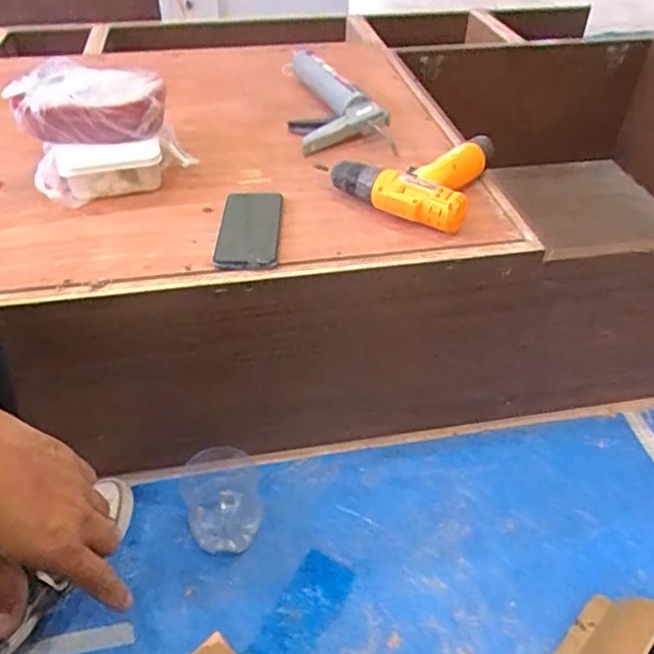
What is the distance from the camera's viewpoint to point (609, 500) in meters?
0.84

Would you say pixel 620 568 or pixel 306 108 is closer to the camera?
pixel 620 568

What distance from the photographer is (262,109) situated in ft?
3.36

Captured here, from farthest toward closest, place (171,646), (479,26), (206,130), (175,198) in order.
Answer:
(479,26) → (206,130) → (175,198) → (171,646)

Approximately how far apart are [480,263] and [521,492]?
1.152 feet

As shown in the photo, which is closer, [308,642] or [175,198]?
[308,642]

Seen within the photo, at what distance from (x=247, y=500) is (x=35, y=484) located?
1.550 feet

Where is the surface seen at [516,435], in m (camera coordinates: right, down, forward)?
(0.288, 0.164, 0.909)

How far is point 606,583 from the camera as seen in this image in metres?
0.76

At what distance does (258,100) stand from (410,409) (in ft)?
1.97

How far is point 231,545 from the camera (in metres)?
0.78

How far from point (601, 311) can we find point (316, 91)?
1.924ft

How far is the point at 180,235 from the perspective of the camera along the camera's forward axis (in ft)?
2.40

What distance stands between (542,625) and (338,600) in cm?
24.5

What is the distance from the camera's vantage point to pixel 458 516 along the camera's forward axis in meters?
0.83

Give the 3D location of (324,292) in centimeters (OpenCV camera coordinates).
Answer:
(-0.2, -4.2, 71.7)

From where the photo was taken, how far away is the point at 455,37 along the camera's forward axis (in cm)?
141.6

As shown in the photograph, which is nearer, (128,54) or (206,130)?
(206,130)

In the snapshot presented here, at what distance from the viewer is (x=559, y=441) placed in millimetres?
906

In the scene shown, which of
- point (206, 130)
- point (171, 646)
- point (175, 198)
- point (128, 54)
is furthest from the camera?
point (128, 54)

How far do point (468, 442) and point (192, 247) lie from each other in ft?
1.63

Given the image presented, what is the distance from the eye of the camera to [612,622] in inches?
26.15

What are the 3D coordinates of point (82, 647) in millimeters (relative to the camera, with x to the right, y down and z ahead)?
(-284, 373, 694)
